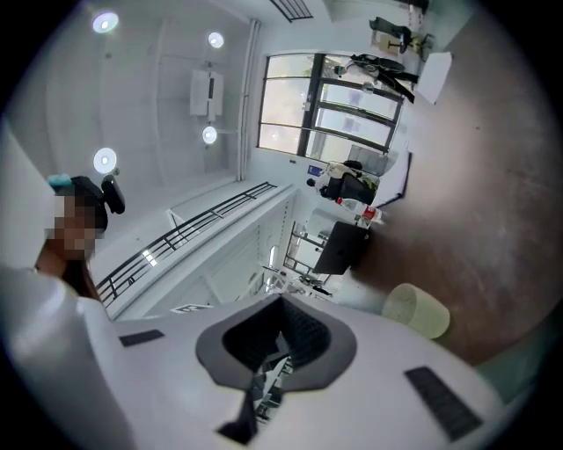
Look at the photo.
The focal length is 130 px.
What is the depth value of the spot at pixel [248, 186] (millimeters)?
4593 mm
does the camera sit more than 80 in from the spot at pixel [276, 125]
yes
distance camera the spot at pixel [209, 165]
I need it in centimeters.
440.1 cm
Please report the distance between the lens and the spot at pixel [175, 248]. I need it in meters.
2.000 m
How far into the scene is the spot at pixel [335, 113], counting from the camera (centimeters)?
297.0 cm
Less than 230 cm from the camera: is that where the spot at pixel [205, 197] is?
no
